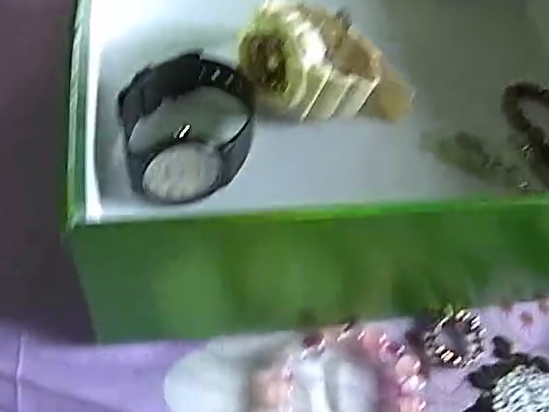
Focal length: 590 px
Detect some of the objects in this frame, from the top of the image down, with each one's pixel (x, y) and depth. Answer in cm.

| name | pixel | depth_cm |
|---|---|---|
| black wristwatch | [183, 167] | 21.5 |
| small bead ring | [457, 339] | 20.4 |

